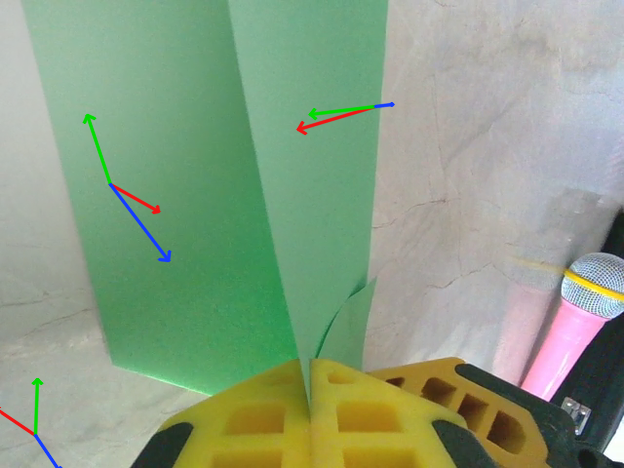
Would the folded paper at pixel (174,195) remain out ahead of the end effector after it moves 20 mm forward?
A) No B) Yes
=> A
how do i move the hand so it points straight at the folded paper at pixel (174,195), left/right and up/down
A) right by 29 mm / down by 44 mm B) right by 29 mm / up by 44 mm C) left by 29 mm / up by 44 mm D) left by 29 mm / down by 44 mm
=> C
